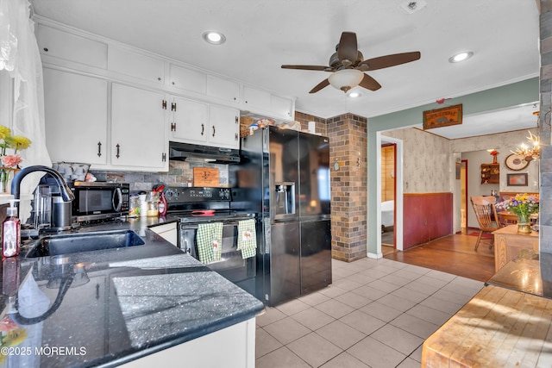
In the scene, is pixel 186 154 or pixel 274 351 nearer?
pixel 274 351

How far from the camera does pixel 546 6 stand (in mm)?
1553

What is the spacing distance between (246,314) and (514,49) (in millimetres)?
3197

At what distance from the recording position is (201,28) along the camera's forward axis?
2025 millimetres

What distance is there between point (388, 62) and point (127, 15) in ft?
6.52

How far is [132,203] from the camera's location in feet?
8.13

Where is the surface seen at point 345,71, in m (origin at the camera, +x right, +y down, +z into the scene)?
(0.53, -0.86, 1.93)

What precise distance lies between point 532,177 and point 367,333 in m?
6.54

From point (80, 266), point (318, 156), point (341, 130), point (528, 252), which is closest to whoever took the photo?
point (80, 266)

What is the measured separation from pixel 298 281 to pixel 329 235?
683 mm

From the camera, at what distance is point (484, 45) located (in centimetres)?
224

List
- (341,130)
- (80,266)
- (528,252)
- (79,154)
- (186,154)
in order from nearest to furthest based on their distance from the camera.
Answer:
(80,266)
(528,252)
(79,154)
(186,154)
(341,130)

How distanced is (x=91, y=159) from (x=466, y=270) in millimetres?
4803

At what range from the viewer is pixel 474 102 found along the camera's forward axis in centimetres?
322

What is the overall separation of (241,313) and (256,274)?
2237mm

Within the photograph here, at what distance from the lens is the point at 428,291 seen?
2.97 meters

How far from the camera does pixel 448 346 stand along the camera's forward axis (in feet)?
2.40

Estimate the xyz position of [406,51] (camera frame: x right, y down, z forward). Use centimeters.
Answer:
(122, -124, 236)

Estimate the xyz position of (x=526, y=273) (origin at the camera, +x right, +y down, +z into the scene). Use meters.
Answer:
(1.26, 0.45, 1.28)

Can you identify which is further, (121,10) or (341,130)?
(341,130)

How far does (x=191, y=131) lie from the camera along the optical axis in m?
2.63

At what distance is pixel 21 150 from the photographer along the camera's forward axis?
140cm

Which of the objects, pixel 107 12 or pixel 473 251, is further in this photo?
pixel 473 251
